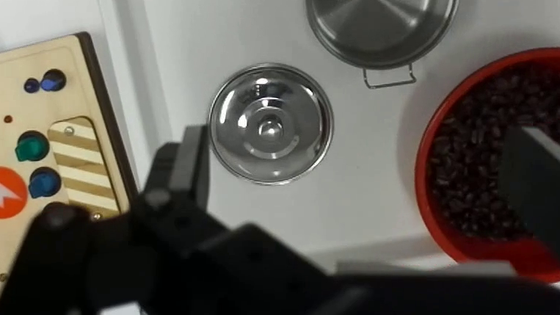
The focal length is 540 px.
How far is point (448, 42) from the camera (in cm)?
39.1
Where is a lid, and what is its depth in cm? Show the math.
Location: (271, 112)
Edge pixels: (215, 96), (325, 151)
Size in the image = sqrt((325 - 215)^2 + (151 - 96)^2) = 123 px
True size ≈ 9.1 cm
Depth = focal length * true size / size in the image = 540 * 9.1 / 123 = 40.0 cm
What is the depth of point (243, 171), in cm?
40.6
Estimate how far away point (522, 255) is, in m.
0.39
